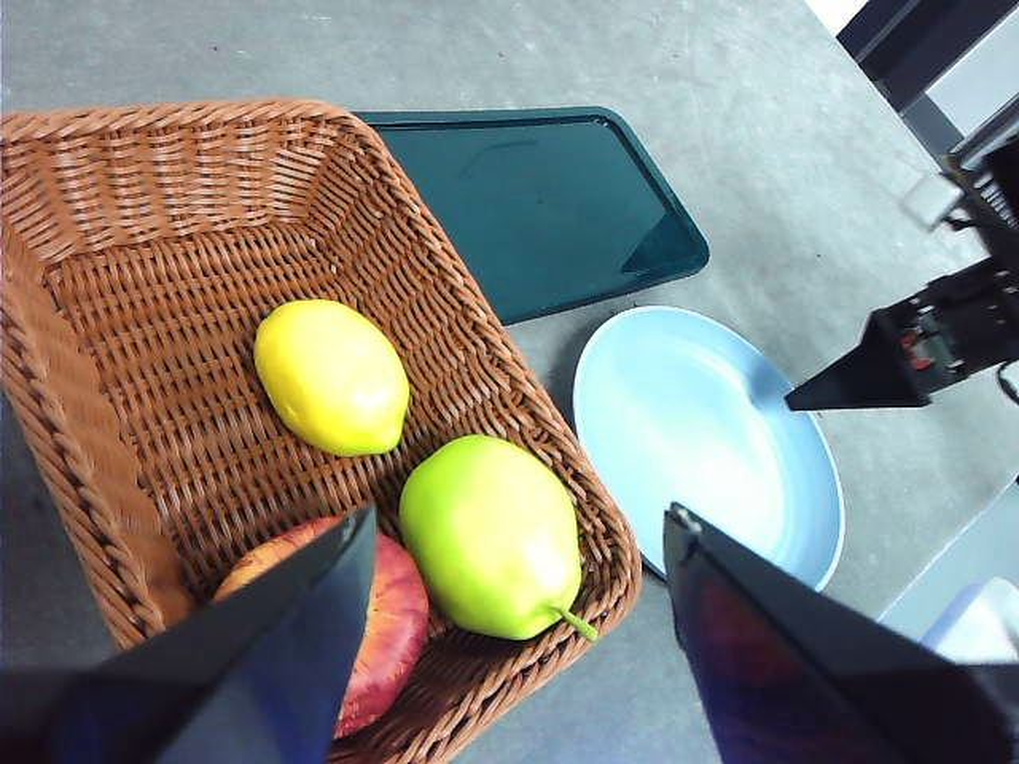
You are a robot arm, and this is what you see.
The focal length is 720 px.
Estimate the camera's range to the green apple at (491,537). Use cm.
Around 27.3 cm

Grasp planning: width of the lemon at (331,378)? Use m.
Around 0.055 m

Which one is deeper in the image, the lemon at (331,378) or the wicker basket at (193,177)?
The wicker basket

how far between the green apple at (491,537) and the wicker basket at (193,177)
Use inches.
Around 8.9 in

